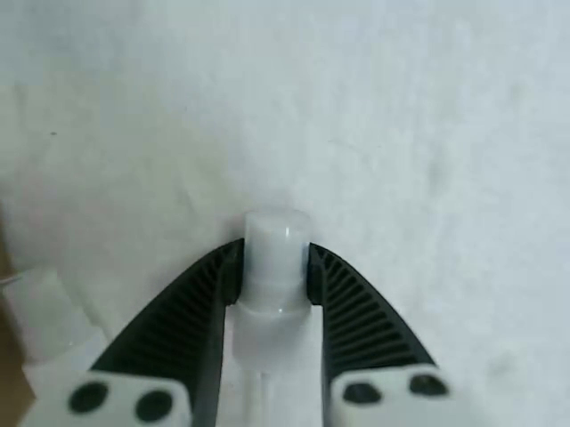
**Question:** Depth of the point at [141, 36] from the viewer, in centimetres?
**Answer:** 13.2

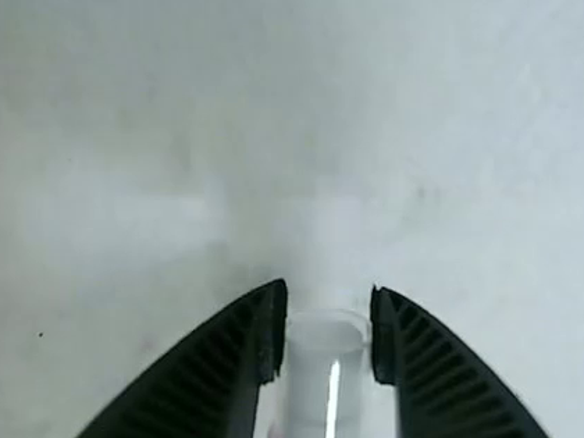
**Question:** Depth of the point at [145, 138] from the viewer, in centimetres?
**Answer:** 15.9

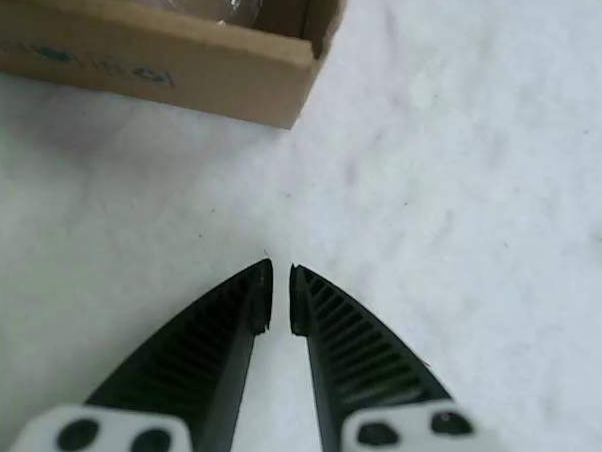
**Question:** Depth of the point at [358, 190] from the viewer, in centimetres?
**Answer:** 16.3

